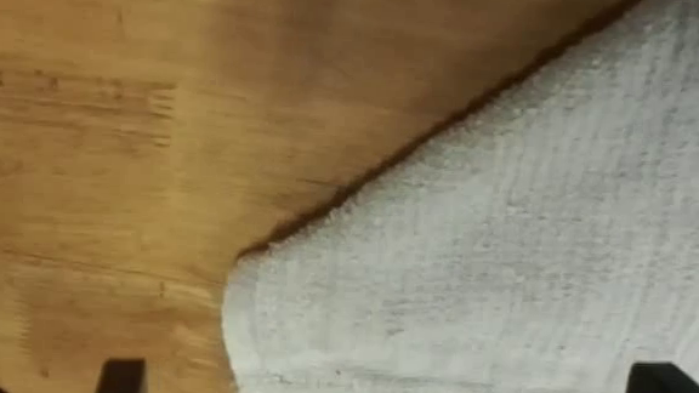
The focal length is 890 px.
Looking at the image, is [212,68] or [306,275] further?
[306,275]

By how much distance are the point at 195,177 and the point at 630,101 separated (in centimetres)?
12.0

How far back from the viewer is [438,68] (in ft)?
0.796

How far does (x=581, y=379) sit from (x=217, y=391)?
0.123 meters

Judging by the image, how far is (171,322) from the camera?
0.298 meters

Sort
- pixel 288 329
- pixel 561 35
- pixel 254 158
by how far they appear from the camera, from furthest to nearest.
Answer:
1. pixel 288 329
2. pixel 254 158
3. pixel 561 35

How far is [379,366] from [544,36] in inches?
4.76

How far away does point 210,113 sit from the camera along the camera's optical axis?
0.254 m

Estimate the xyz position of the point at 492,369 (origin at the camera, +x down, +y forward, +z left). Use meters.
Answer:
(0.057, 0.296, -0.046)

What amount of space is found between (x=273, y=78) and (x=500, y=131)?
2.45 inches

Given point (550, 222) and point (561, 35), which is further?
point (550, 222)

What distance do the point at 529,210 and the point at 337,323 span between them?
6.9cm

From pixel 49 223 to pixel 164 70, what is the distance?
0.070 metres

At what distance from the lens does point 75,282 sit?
0.291 metres

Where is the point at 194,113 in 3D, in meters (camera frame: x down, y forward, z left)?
(-0.024, 0.254, 0.045)

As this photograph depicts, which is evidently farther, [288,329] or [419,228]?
[288,329]

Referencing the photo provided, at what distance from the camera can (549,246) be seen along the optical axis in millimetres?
267

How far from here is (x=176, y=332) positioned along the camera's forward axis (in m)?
0.301

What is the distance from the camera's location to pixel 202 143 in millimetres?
259

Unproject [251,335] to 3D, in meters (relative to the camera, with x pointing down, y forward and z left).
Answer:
(0.046, 0.292, 0.032)

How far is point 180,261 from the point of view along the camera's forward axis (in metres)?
0.283

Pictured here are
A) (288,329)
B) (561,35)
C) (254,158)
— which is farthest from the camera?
(288,329)

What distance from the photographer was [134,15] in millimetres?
239
